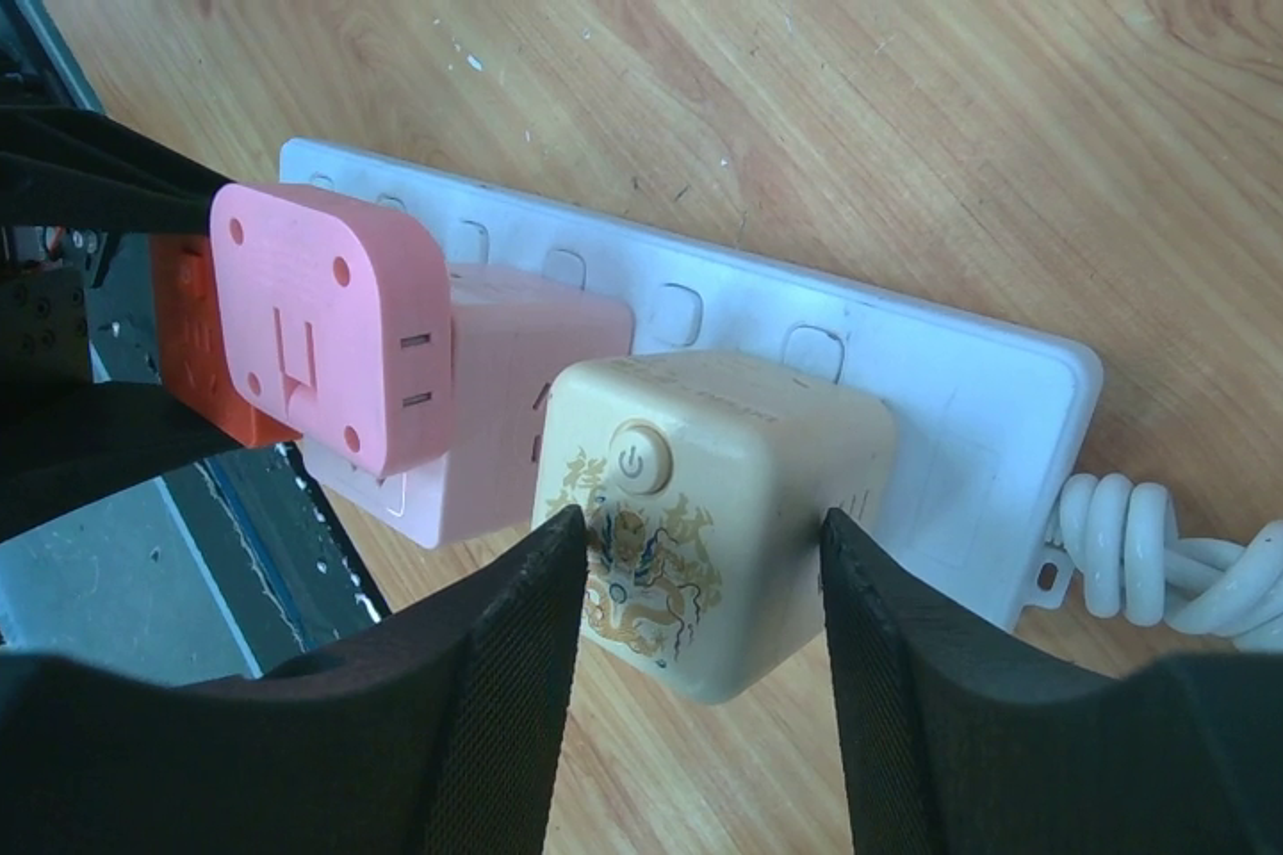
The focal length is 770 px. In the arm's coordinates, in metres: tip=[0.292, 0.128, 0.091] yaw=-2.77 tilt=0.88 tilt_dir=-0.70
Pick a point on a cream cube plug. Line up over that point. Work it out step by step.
Cream cube plug: pixel (708, 446)
Spot straight below the gripper: (705, 523)
Error right in the picture ~ 0.013 m
Error up in the picture ~ 0.019 m
Picture right, in the arm's axes = (cos(yaw), sin(yaw)) = (cos(-2.77), sin(-2.77)) = (-0.932, -0.363)
Picture up, in the arm's axes = (-sin(yaw), cos(yaw)) = (0.363, -0.932)
Move = error right * picture right + error up * picture up = 0.013 * (-0.932, -0.363) + 0.019 * (0.363, -0.932) = (-0.005, -0.022) m
Goal = tip + move = (0.292, 0.128) + (-0.005, -0.022) = (0.287, 0.106) m
Length of the move = sqrt((-0.005)**2 + (-0.022)**2) = 0.023 m
Lined up before the move (within 0.02 m)? 0.023 >= 0.02, so no
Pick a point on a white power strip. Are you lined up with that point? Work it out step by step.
White power strip: pixel (986, 383)
Spot straight below the gripper: (705, 523)
Error right in the picture ~ 0.042 m
Error up in the picture ~ 0.026 m
Picture right, in the arm's axes = (cos(yaw), sin(yaw)) = (cos(-2.77), sin(-2.77)) = (-0.932, -0.363)
Picture up, in the arm's axes = (-sin(yaw), cos(yaw)) = (0.363, -0.932)
Move = error right * picture right + error up * picture up = 0.042 * (-0.932, -0.363) + 0.026 * (0.363, -0.932) = (-0.030, -0.039) m
Goal = tip + move = (0.292, 0.128) + (-0.030, -0.039) = (0.262, 0.089) m
Length of the move = sqrt((-0.030)**2 + (-0.039)**2) = 0.049 m
Lined up (within 0.02 m)? 0.049 >= 0.02, so no
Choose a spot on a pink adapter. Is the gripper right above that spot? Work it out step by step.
Pink adapter: pixel (400, 351)
Spot straight below the gripper: (705, 523)
Error right in the picture ~ -0.056 m
Error up in the picture ~ 0.033 m
Picture right, in the arm's axes = (cos(yaw), sin(yaw)) = (cos(-2.77), sin(-2.77)) = (-0.932, -0.363)
Picture up, in the arm's axes = (-sin(yaw), cos(yaw)) = (0.363, -0.932)
Move = error right * picture right + error up * picture up = -0.056 * (-0.932, -0.363) + 0.033 * (0.363, -0.932) = (0.064, -0.010) m
Goal = tip + move = (0.292, 0.128) + (0.064, -0.010) = (0.356, 0.118) m
Length of the move = sqrt(0.064**2 + (-0.010)**2) = 0.065 m
Lined up (within 0.02 m)? 0.065 >= 0.02, so no
